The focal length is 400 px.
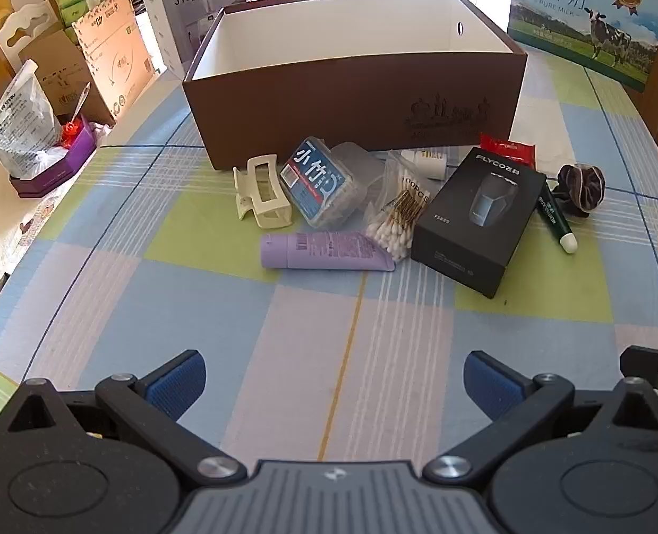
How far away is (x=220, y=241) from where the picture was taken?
1.204 ft

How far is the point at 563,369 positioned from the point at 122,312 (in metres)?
0.379

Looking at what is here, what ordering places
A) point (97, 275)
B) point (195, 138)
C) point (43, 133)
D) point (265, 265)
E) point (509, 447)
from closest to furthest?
point (509, 447)
point (265, 265)
point (97, 275)
point (195, 138)
point (43, 133)

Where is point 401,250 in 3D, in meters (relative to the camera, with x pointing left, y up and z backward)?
(-0.060, 0.014, -0.325)

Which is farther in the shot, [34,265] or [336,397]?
[34,265]

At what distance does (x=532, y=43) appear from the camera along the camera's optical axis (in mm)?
555

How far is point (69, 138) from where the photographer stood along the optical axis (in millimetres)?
942

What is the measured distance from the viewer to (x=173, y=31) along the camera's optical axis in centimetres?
48.0

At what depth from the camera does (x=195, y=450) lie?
0.214ft

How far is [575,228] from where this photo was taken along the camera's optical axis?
13.15 inches

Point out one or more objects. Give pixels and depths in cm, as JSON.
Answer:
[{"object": "cream hair clip", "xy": [263, 199], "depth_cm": 36.5}, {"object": "purple tube", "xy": [324, 250], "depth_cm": 32.4}, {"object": "checked tablecloth", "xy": [184, 302], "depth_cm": 32.9}, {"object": "dark scrunchie", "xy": [582, 186], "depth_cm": 30.5}, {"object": "black carton", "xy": [481, 220], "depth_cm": 29.6}, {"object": "blue plastic case", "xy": [324, 183], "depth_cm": 34.0}]

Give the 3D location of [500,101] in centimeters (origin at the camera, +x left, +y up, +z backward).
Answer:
(-18.0, 17.4, -36.3)

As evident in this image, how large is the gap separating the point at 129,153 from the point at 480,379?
518 millimetres

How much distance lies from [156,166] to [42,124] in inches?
34.55

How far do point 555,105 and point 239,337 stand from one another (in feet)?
1.638

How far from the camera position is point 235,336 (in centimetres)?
30.7

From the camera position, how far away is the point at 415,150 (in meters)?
0.417

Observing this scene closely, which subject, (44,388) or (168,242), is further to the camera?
(168,242)
